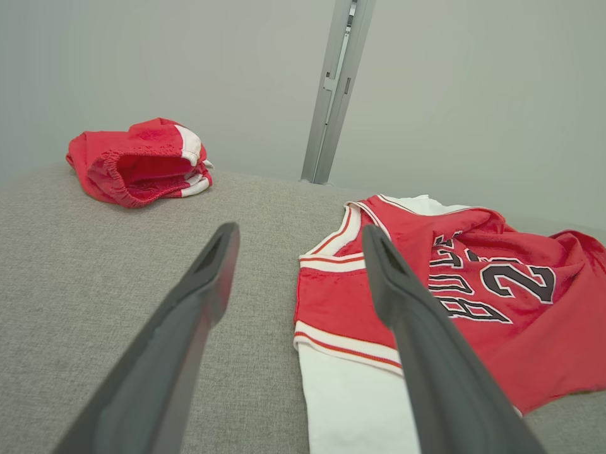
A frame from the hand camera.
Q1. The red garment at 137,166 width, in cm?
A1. 14.7 centimeters

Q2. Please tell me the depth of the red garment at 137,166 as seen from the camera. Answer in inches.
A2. 13.0 inches

